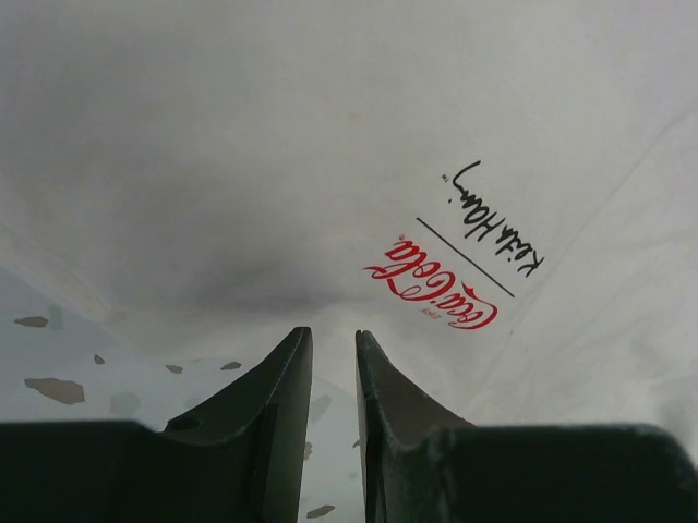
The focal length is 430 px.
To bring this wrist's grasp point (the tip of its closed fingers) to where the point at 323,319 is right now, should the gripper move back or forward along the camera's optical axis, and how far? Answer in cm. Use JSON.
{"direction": "forward", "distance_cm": 2.5}

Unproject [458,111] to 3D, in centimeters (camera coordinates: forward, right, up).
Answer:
(13.6, 3.3, 4.9)

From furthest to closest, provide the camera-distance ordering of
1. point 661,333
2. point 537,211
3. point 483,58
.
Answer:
1. point 661,333
2. point 537,211
3. point 483,58

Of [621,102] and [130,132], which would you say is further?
[621,102]

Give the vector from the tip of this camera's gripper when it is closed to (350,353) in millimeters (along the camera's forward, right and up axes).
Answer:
(43, 6, -15)

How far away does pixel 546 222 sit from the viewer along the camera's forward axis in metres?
0.177

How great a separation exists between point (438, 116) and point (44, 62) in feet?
0.346

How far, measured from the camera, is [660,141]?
0.168m

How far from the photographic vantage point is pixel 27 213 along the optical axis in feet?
0.382

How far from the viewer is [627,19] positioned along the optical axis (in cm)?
13.3

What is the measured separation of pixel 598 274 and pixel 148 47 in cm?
20.9

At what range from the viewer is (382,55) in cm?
11.8

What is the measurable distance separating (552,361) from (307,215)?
0.183 meters

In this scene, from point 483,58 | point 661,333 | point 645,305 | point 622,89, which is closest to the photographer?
point 483,58

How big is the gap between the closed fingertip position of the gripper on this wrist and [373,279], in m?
0.031

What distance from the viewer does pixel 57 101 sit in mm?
103

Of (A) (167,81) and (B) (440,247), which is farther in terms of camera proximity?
(B) (440,247)

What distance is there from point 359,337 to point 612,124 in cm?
12.2

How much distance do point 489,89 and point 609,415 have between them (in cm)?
29.3

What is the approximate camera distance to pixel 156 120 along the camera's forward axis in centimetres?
11.2

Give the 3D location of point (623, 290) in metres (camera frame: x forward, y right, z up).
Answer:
(0.224, 0.142, -0.013)

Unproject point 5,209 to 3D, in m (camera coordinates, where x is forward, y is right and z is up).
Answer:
(0.114, -0.095, 0.015)

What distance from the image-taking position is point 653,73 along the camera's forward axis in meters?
0.148

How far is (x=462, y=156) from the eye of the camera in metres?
0.146

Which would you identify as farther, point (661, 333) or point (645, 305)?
point (661, 333)

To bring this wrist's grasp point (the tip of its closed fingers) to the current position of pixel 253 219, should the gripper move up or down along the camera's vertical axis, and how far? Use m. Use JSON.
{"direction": "up", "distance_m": 0.039}

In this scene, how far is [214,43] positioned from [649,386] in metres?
0.352
